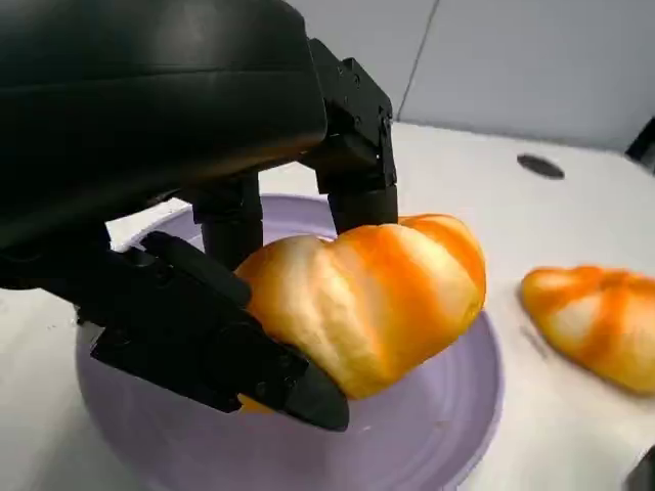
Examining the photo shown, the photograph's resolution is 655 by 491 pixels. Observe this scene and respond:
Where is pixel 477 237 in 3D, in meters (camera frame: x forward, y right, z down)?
(0.327, 0.117, -0.008)

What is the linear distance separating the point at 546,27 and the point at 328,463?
1.673 feet

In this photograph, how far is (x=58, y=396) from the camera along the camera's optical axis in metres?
0.172

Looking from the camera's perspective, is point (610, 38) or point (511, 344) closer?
point (511, 344)

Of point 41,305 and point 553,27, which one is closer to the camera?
point 41,305

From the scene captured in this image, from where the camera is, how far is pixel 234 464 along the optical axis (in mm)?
158

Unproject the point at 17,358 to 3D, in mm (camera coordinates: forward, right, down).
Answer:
(182, -144, 51)

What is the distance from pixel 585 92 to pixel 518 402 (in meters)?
0.471

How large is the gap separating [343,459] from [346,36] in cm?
41.8

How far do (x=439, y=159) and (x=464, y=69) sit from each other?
0.127 metres

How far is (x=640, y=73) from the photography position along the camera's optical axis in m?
0.502

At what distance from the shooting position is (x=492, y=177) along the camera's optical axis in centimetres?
42.5

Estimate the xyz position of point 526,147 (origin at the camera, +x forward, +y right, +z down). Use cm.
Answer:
(51.3, 24.8, -12.8)

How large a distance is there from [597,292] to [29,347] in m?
0.303

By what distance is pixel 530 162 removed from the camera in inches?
18.76

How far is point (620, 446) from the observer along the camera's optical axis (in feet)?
0.652

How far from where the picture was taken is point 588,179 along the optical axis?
1.531ft

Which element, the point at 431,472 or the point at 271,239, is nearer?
the point at 431,472

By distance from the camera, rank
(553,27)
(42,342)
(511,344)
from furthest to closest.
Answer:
1. (553,27)
2. (511,344)
3. (42,342)

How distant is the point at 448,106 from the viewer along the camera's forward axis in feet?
1.648

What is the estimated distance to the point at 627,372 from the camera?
21.5 cm

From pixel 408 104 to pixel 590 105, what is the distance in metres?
0.247

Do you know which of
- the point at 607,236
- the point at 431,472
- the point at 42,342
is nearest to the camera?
the point at 431,472
